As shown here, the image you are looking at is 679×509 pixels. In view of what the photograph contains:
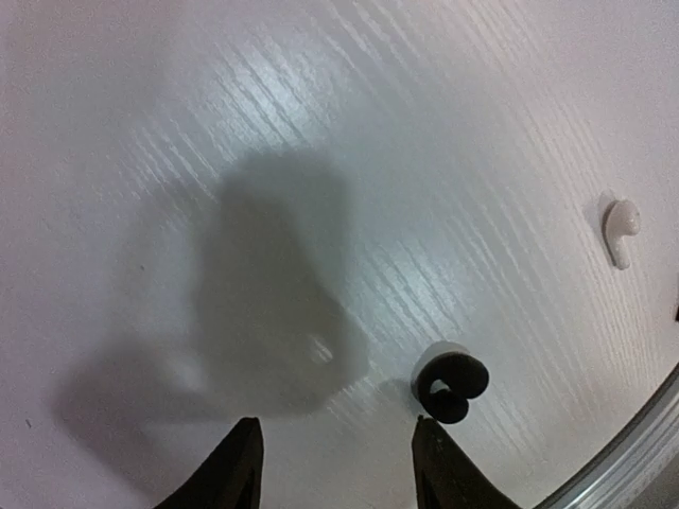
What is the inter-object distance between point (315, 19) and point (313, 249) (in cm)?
6.8

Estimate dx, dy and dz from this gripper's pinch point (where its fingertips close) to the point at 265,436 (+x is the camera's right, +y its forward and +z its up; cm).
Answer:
(-2.6, 2.7, -1.6)

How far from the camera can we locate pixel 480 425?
0.443 feet

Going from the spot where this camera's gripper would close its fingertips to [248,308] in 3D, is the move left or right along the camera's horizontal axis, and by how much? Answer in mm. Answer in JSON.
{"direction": "left", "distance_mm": 27}

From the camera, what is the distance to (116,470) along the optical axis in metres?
0.115

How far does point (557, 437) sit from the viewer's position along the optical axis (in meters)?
0.149

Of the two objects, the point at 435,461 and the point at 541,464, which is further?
the point at 541,464

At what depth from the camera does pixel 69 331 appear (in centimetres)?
9.9

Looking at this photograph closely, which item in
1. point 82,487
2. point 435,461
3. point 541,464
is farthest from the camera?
point 541,464

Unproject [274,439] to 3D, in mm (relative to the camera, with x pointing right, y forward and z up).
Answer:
(-23, 120, -70)

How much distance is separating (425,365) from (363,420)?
3.1cm

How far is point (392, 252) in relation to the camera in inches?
4.31

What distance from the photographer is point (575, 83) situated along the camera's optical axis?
0.106m

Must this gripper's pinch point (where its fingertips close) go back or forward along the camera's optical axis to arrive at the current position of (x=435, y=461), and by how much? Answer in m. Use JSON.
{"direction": "back", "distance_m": 0.020}

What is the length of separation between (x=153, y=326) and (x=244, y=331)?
0.030 meters

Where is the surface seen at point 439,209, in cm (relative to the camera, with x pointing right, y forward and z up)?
(3.2, 10.9, 1.2)

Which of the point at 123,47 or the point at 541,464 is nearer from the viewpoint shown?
the point at 123,47

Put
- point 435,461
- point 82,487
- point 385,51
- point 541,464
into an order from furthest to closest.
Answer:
point 541,464
point 82,487
point 385,51
point 435,461

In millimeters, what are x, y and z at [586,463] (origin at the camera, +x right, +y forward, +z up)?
(160, 166, -138)

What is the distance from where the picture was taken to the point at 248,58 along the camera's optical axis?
0.293ft

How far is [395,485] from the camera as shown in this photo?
0.137 metres

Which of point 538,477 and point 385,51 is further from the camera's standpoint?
point 538,477

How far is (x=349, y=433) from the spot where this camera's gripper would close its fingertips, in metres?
0.036

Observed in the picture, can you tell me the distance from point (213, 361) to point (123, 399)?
0.136 ft

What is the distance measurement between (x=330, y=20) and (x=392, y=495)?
0.187 meters

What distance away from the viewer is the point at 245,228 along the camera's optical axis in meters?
0.101

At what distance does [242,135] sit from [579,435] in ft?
0.724
